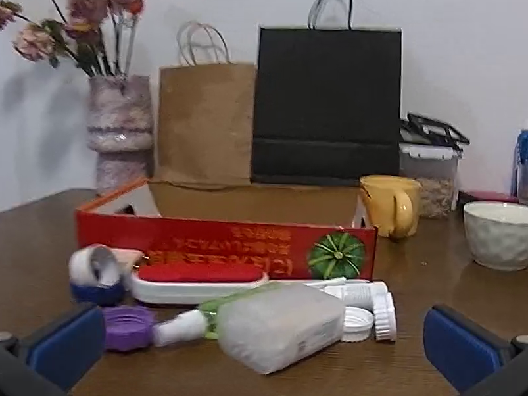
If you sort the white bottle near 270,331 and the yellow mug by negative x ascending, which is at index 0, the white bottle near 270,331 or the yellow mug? the yellow mug
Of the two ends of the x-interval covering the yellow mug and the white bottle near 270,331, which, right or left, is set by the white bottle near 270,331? left
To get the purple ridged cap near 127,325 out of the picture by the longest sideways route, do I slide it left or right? right
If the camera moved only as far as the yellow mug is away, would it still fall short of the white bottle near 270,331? no
